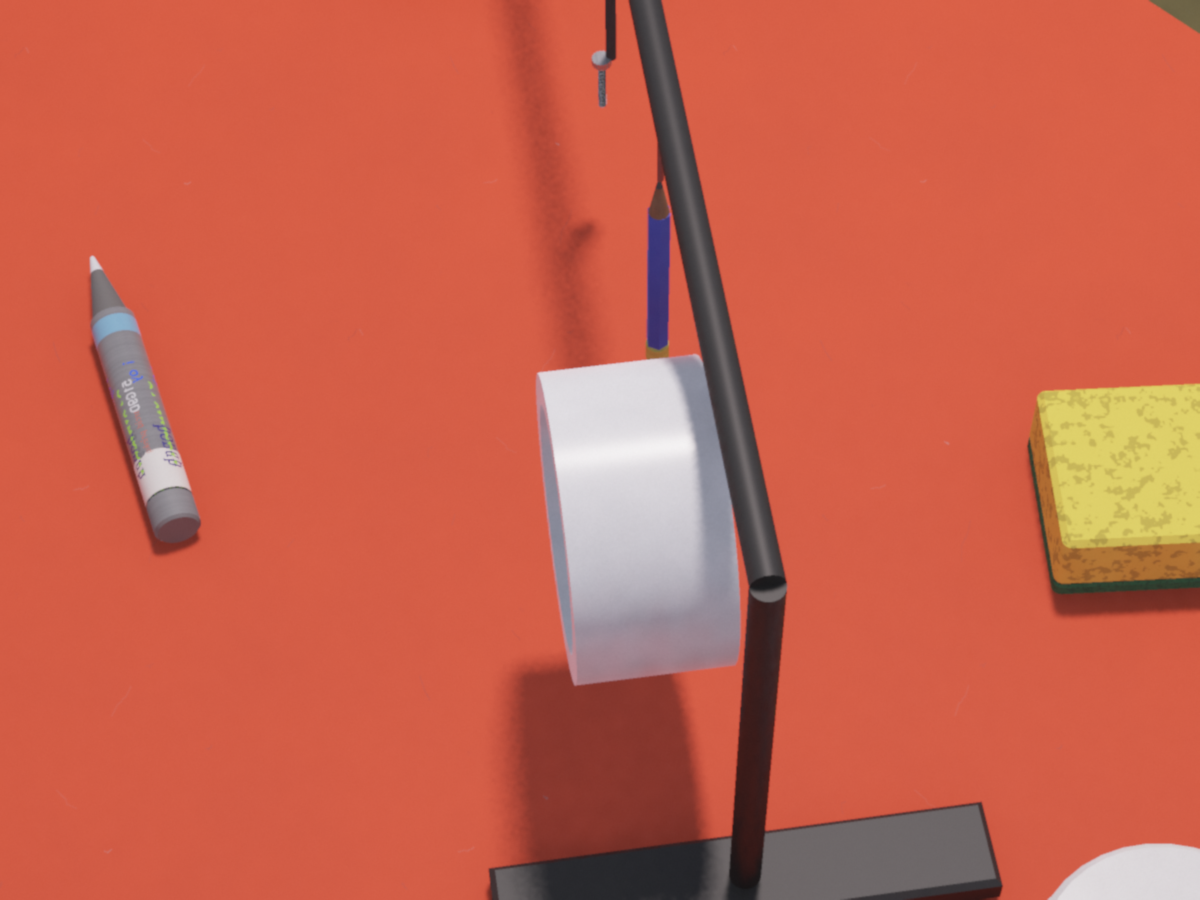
I need to know if the marker located at column 141, row 414 is closer than 200 cm to the camera. True or false?
=> true
Give the depth of the pencil located at column 658, row 275 relative to the camera. Report lengths in cm. Number only.
=> 87.8
Checking: how far is the spot at column 136, row 281 from my camera right now in cm? Number only.
=> 100.1
Compute the depth of the spot at column 479, row 481 in camera coordinates. Report lengths in cm. Number only.
=> 94.9
From where this photo was taken, how far away is the spot at column 319, row 182 in cm? Number only.
=> 102.8
